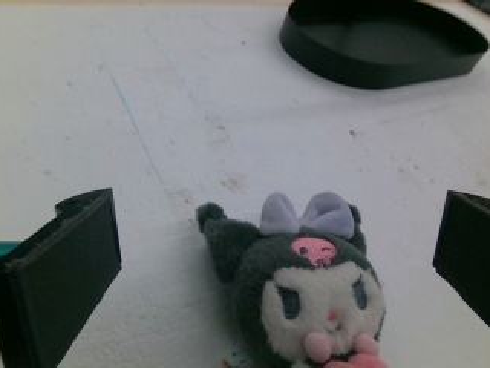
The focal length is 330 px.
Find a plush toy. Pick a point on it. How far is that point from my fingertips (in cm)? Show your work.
Where the fingertips would meet: at (271, 206), depth ~ 11.4 cm
Plush toy: at (305, 285), depth ~ 12.9 cm
Forward = object depth - fingertip depth = 12.9 - 11.4 = 1.5 cm
Right of the fingertips ~ 1.4 cm
Down from the fingertips ~ 3.2 cm
Straight-line distance = sqrt(forward**2 + right**2 + down**2) = sqrt(1.5**2 + 1.4**2 + 3.2**2) = 3.8 cm
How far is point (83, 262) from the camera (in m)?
0.072
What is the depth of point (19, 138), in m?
0.211
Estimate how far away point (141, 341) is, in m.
0.151
